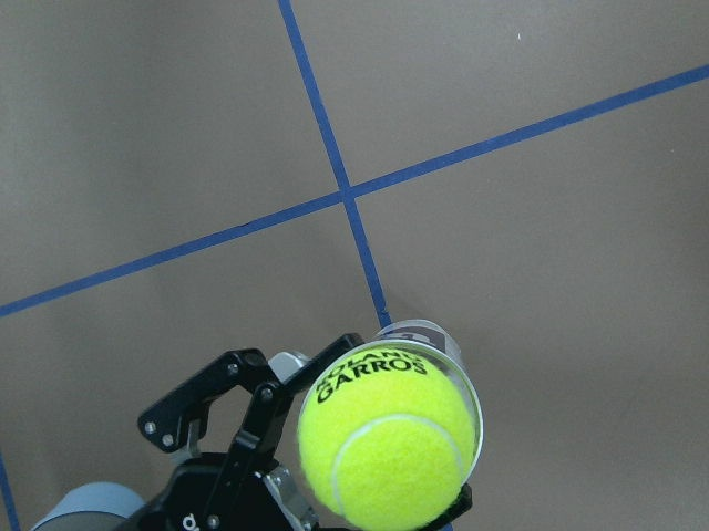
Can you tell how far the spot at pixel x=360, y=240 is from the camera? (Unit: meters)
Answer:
0.436 m.
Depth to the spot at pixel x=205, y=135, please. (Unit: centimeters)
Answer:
46.0 cm.
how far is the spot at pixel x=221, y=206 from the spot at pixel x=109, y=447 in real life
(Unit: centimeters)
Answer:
24.9 cm.
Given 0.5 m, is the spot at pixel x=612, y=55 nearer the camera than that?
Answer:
Yes.
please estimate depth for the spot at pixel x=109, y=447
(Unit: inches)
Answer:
18.7 in.
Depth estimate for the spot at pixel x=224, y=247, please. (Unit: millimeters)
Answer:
457 mm.
